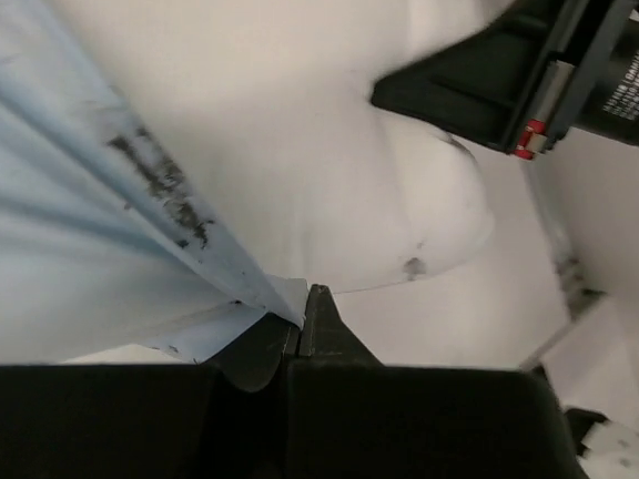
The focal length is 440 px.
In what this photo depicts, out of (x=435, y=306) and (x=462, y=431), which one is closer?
(x=462, y=431)

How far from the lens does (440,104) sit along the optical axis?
234mm

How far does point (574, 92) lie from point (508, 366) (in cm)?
50.2

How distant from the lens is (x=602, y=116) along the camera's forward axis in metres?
0.22

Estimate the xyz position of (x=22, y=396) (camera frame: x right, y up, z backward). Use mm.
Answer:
(-22, -12, -32)

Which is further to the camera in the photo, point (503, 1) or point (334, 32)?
point (503, 1)

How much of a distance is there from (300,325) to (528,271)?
0.61 metres

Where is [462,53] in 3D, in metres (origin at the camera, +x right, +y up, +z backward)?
(0.074, 0.097, -0.224)

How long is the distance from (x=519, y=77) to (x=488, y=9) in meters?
0.53

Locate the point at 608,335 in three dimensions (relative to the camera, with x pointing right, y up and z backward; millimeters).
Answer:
(486, -162, -715)

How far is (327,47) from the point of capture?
244 mm

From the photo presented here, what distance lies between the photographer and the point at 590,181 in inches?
25.33

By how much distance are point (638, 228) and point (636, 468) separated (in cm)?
34.9

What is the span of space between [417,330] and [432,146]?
326 millimetres

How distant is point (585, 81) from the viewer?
0.20 metres

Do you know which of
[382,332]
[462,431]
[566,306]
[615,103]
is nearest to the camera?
[462,431]

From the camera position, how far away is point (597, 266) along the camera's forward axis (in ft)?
2.28

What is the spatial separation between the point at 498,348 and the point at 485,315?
55 millimetres

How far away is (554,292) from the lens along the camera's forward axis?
656mm

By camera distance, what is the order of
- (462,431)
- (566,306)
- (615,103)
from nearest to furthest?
(462,431)
(615,103)
(566,306)

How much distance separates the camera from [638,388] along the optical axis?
737 millimetres

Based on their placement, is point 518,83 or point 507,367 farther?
point 507,367

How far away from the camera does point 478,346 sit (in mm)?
588
